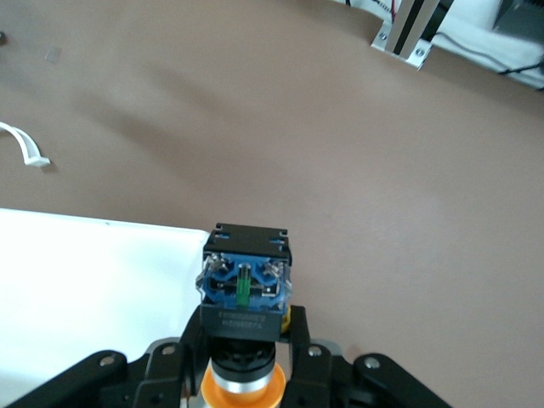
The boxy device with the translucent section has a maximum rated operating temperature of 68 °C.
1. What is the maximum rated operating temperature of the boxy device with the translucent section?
Its maximum rated operating temperature is 68 °C.
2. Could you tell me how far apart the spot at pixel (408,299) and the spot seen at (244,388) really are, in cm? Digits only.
38.1
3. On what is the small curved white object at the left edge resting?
On the beige-brown surface
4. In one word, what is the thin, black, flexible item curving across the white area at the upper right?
Cable
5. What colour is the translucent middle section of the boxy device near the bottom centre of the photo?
The translucent middle section is blue.
